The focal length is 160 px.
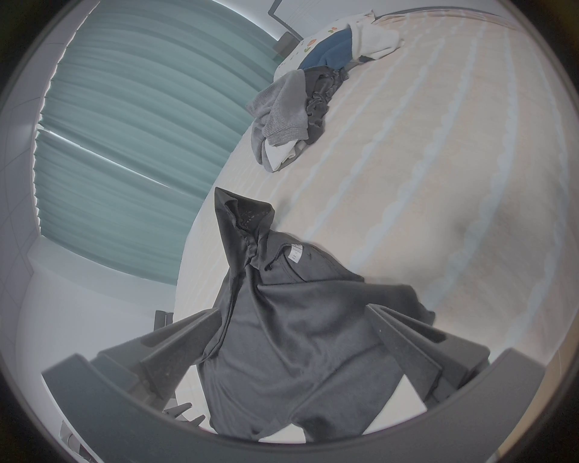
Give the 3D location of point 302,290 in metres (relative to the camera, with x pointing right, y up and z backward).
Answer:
(0.017, -0.072, -0.184)

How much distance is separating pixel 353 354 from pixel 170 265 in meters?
2.508

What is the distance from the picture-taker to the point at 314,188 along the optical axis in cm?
23.7

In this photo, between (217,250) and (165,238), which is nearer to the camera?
(217,250)

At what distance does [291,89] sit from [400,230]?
0.333 metres

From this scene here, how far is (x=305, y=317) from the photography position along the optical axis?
0.167 metres

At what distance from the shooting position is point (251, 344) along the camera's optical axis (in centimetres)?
21.7

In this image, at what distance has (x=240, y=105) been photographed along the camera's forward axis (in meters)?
1.100

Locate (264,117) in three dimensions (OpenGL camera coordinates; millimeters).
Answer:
(-54, 255, -299)

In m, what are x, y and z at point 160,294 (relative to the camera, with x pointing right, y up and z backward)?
(-1.956, -0.956, -1.851)

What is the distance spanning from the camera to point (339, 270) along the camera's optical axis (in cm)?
16.2

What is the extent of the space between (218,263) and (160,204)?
4.992 feet

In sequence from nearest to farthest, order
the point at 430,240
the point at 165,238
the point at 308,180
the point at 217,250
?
the point at 430,240
the point at 308,180
the point at 217,250
the point at 165,238

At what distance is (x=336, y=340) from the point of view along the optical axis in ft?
0.431

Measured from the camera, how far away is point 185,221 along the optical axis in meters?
1.585

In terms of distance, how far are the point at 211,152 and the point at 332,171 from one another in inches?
57.63

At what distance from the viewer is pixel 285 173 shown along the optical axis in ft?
1.044

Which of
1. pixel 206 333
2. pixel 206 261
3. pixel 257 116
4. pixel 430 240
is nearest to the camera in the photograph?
pixel 206 333

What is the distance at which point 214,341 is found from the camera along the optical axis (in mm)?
284

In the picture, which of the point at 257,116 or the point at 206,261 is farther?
the point at 206,261

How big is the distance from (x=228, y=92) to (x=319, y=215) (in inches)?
59.18

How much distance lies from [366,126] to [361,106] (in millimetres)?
64

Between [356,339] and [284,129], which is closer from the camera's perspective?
[356,339]
